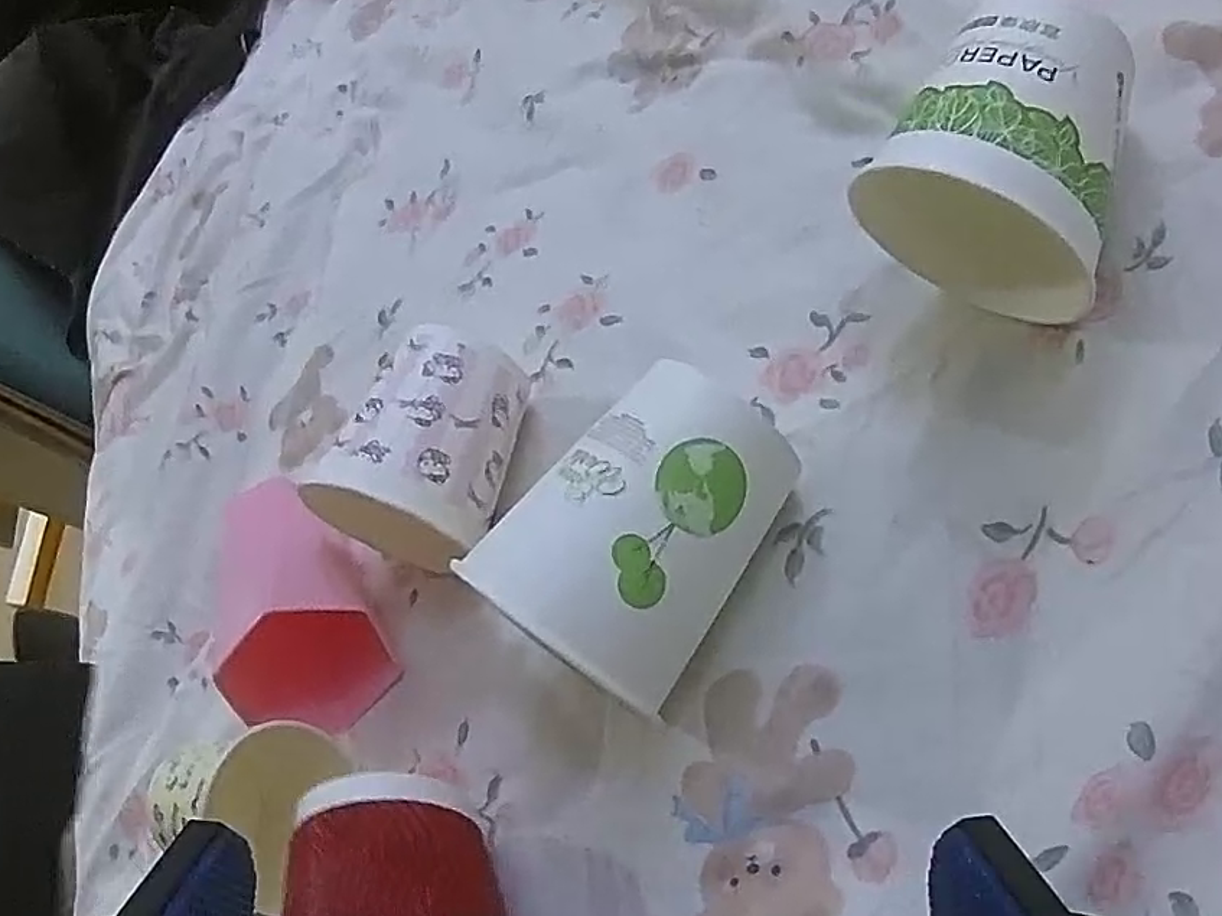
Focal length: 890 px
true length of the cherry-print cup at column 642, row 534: 8.3 cm
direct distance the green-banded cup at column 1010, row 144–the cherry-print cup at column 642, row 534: 13.5 cm
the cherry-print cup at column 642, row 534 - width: 5.7 cm
